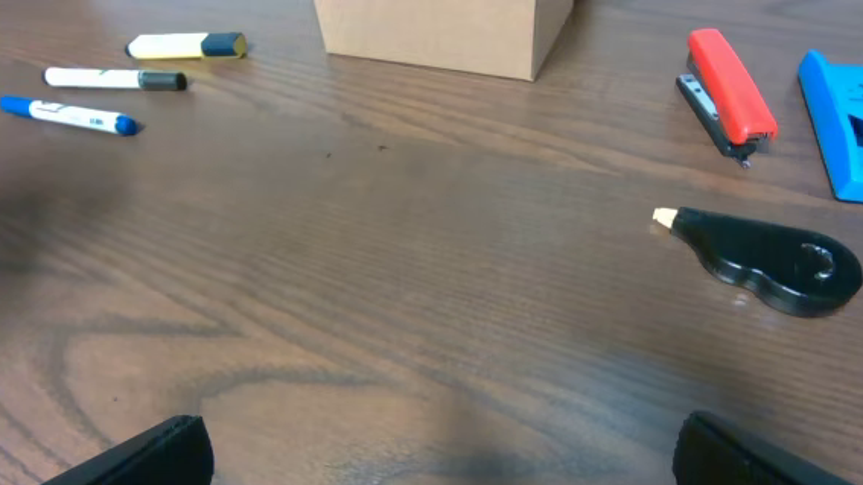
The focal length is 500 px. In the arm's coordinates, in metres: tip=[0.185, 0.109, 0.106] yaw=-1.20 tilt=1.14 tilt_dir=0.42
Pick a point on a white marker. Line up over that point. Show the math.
White marker: at (154, 81)
Where the gripper would land: below the image
Gap right in the image ≈ -0.253 m
Gap up in the image ≈ 0.353 m
Image right, in the arm's axes = (cos(yaw), sin(yaw)) = (cos(-1.20), sin(-1.20)) = (0.362, -0.932)
Image up, in the arm's axes = (-sin(yaw), cos(yaw)) = (0.932, 0.362)
Move = gap right · image right + gap up · image up = -0.253 · (0.362, -0.932) + 0.353 · (0.932, 0.362) = (0.237, 0.364) m
Target = tip + move = (0.185, 0.109) + (0.237, 0.364) = (0.422, 0.473) m
Length of the move = √(0.237² + 0.364²) = 0.434 m
Lined up before moving (within 0.02 m)? 0.434 ≥ 0.02, so no
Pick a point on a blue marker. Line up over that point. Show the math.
Blue marker: at (102, 120)
Where the gripper would land: below the image
Gap right in the image ≈ -0.272 m
Gap up in the image ≈ 0.294 m
Image right, in the arm's axes = (cos(yaw), sin(yaw)) = (cos(-1.20), sin(-1.20)) = (0.362, -0.932)
Image up, in the arm's axes = (-sin(yaw), cos(yaw)) = (0.932, 0.362)
Move = gap right · image right + gap up · image up = -0.272 · (0.362, -0.932) + 0.294 · (0.932, 0.362) = (0.176, 0.360) m
Target = tip + move = (0.185, 0.109) + (0.176, 0.360) = (0.361, 0.469) m
Length of the move = √(0.176² + 0.360²) = 0.401 m
Lined up before moving (within 0.02 m)? 0.401 ≥ 0.02, so no
